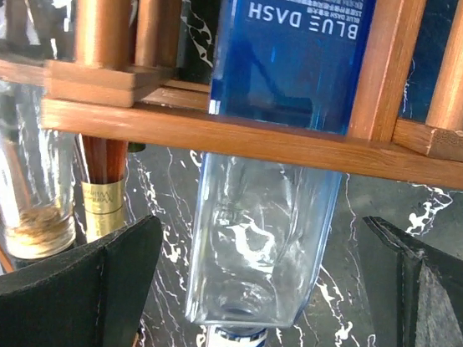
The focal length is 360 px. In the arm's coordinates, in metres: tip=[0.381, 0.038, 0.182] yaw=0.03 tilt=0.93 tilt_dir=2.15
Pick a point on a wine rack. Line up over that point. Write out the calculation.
Wine rack: pixel (122, 102)
Where the gripper would land: (264, 222)
Offset right in the picture ≈ 0.003 m
Offset up in the picture ≈ 0.045 m
Picture right, in the arm's axes = (cos(yaw), sin(yaw)) = (cos(0.03), sin(0.03)) = (1.000, 0.030)
Picture up, in the arm's axes = (-sin(yaw), cos(yaw)) = (-0.030, 1.000)
Move = offset right · picture right + offset up · picture up = 0.003 · (1.000, 0.030) + 0.045 · (-0.030, 1.000) = (0.002, 0.045) m
Goal = tip + move = (0.381, 0.038) + (0.002, 0.045) = (0.383, 0.083) m
Distance to move = √(0.002² + 0.045²) = 0.045 m
Lined up already (within 0.02 m)? 0.045 ≥ 0.02, so no
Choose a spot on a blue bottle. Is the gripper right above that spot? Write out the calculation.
Blue bottle: pixel (294, 18)
Where the gripper would land: (264, 222)
Offset right in the picture ≈ 0.016 m
Offset up in the picture ≈ 0.079 m
Picture right, in the arm's axes = (cos(yaw), sin(yaw)) = (cos(0.03), sin(0.03)) = (1.000, 0.030)
Picture up, in the arm's axes = (-sin(yaw), cos(yaw)) = (-0.030, 1.000)
Move = offset right · picture right + offset up · picture up = 0.016 · (1.000, 0.030) + 0.079 · (-0.030, 1.000) = (0.014, 0.079) m
Goal = tip + move = (0.381, 0.038) + (0.014, 0.079) = (0.395, 0.117) m
Distance to move = √(0.014² + 0.079²) = 0.080 m
Lined up (within 0.02 m)? 0.080 ≥ 0.02, so no
